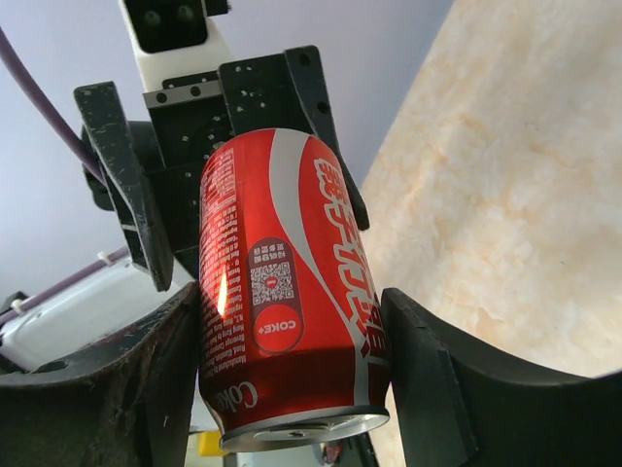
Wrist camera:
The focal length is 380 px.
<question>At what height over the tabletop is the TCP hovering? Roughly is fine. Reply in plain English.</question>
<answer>The tips are 24 cm up.</answer>
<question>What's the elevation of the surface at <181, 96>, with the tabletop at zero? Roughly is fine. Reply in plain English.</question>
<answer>It's 30 cm up.</answer>
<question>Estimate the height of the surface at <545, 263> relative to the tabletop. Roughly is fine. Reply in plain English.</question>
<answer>Its height is 0 cm.</answer>
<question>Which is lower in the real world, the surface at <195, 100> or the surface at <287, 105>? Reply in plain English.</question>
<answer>It's the surface at <287, 105>.</answer>
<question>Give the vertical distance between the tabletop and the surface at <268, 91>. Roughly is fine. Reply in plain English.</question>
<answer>Its height is 25 cm.</answer>
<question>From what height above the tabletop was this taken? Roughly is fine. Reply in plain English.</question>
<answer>The camera is at 30 cm.</answer>
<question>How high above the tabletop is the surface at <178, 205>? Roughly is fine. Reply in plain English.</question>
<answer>It's 29 cm up.</answer>
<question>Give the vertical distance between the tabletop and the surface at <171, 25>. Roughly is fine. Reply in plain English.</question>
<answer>It's 31 cm up.</answer>
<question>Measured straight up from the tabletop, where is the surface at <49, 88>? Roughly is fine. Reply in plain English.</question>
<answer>Its height is 45 cm.</answer>
